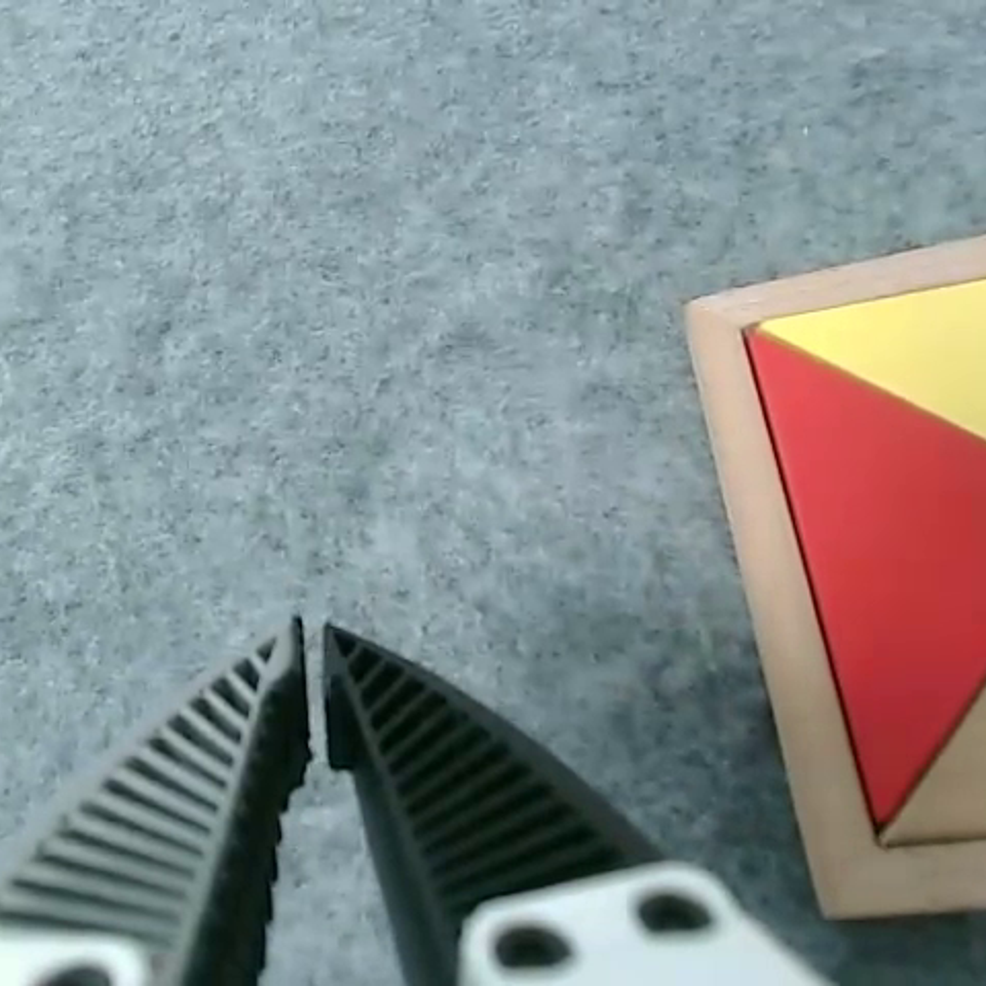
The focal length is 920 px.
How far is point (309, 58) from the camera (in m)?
0.266
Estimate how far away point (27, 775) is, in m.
0.202
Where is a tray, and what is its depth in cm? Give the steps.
Position in the image: (783, 619)
Endpoints: (877, 259), (919, 913)
Span in the image = √((919 - 877)² + (913 - 259)²) = 655 px
Actual span ≈ 12.0 cm
Depth = focal length × actual span / span in the image = 920 × 12.0 / 655 = 16.9 cm
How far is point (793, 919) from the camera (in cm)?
14.8
